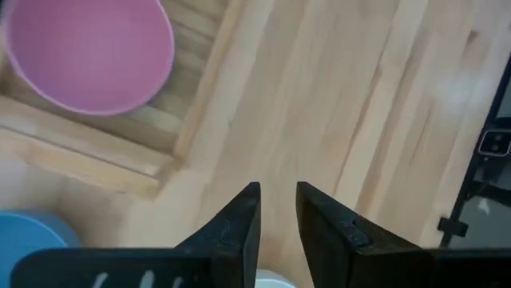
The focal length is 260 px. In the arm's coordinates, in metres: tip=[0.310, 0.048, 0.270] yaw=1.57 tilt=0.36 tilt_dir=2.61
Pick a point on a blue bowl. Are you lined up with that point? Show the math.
Blue bowl: pixel (34, 231)
Going straight down, the gripper lands at: (229, 152)
Offset right in the image ≈ -0.244 m
Offset up in the image ≈ -0.094 m
Image right, in the arm's axes = (cos(yaw), sin(yaw)) = (cos(1.57), sin(1.57)) = (0.001, 1.000)
Image up, in the arm's axes = (-sin(yaw), cos(yaw)) = (-1.000, 0.001)
Move = offset right × image right + offset up × image up = -0.244 × (0.001, 1.000) + (-0.094) × (-1.000, 0.001) = (0.094, -0.244) m
Goal = tip + move = (0.310, 0.048) + (0.094, -0.244) = (0.404, -0.196) m
Length of the move = √(0.094² + (-0.244)²) = 0.261 m
Lined up (within 0.02 m)? 0.261 ≥ 0.02, so no
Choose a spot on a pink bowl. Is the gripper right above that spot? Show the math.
Pink bowl: pixel (89, 47)
Going straight down, the gripper lands at: (229, 152)
Offset right in the image ≈ -0.162 m
Offset up in the image ≈ 0.123 m
Image right, in the arm's axes = (cos(yaw), sin(yaw)) = (cos(1.57), sin(1.57)) = (0.001, 1.000)
Image up, in the arm's axes = (-sin(yaw), cos(yaw)) = (-1.000, 0.001)
Move = offset right × image right + offset up × image up = -0.162 × (0.001, 1.000) + 0.123 × (-1.000, 0.001) = (-0.123, -0.162) m
Goal = tip + move = (0.310, 0.048) + (-0.123, -0.162) = (0.187, -0.114) m
Length of the move = √((-0.123)² + (-0.162)²) = 0.203 m
Lined up (within 0.02 m)? 0.203 ≥ 0.02, so no
